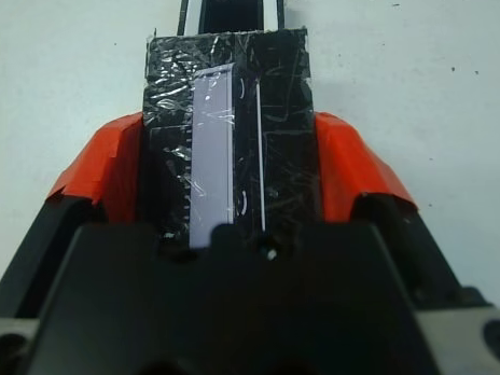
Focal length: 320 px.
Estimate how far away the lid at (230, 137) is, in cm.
11.0
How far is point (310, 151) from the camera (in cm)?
10.6
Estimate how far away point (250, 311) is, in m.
0.05
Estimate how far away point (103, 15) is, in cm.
21.7
